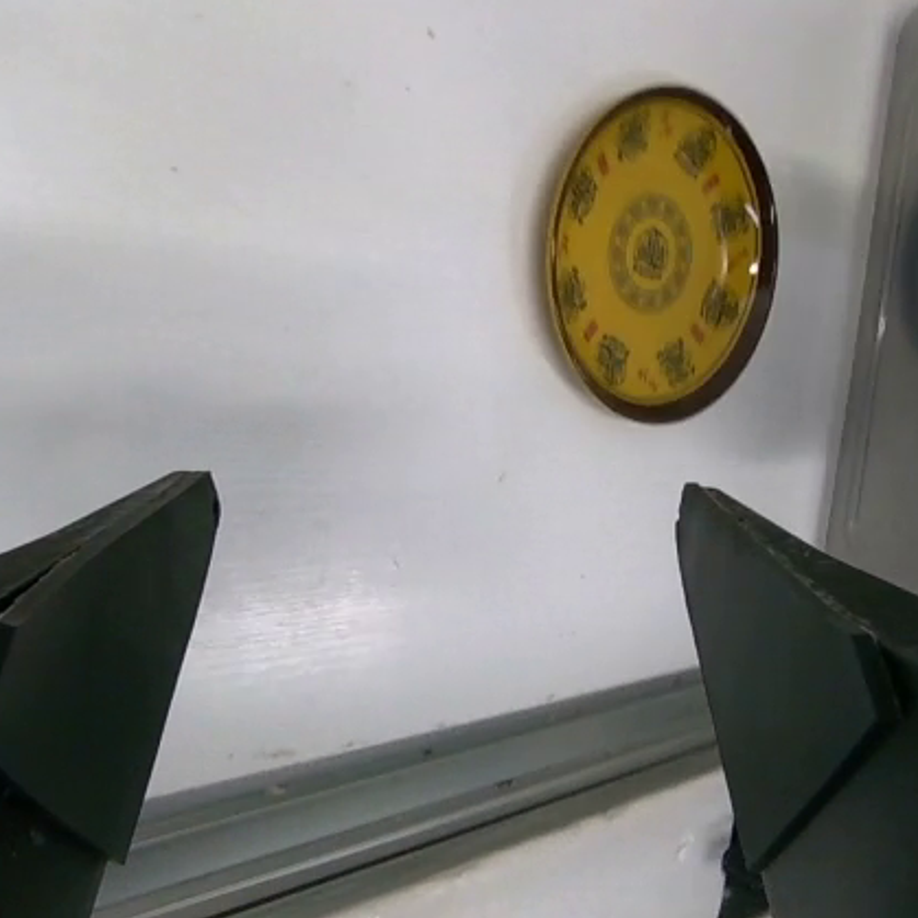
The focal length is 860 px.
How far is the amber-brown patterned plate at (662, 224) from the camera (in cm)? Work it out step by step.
True size ≈ 15.0 cm
Edge pixels: (654, 421), (670, 89)
Apparent size = sqrt((670 - 654)^2 + (421 - 89)^2) = 332 px
Distance from the camera = focal length * true size / apparent size = 860 * 15.0 / 332 = 38.9 cm
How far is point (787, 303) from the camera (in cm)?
46.9
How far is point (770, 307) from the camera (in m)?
0.434
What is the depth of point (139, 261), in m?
0.268
